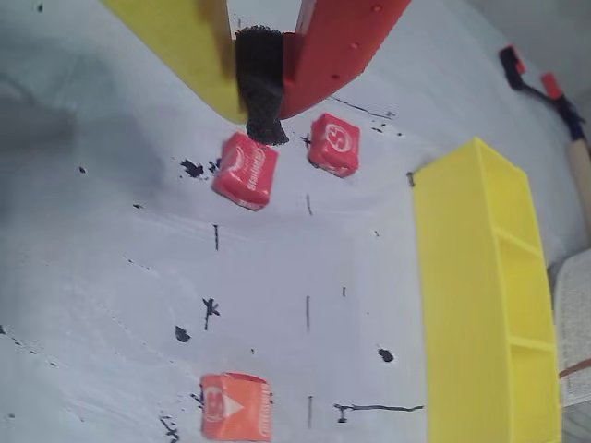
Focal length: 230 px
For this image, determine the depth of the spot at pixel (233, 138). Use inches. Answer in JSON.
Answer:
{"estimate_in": 8.8}
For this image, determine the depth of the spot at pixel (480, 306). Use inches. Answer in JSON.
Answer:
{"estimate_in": 10.3}
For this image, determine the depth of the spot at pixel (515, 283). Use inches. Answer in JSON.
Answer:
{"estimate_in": 12.7}
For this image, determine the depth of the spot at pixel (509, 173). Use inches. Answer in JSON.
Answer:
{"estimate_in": 13.4}
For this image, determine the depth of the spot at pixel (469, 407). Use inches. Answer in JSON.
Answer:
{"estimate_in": 9.7}
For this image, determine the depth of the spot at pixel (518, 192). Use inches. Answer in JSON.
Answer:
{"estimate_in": 13.5}
